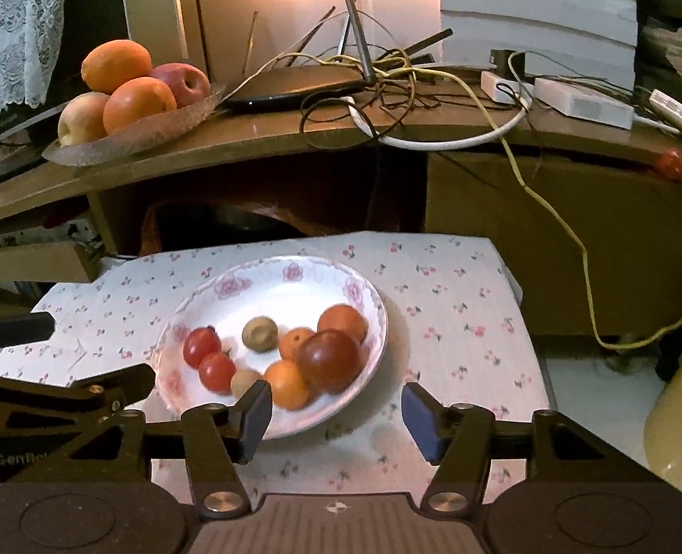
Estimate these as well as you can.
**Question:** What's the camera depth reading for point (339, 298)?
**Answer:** approximately 319 millimeters

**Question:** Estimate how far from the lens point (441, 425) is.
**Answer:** approximately 94 millimeters

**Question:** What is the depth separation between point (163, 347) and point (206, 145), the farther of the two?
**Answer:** approximately 77 millimeters

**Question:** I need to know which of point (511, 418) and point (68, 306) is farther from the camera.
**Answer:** point (68, 306)

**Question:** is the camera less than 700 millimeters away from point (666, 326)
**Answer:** yes

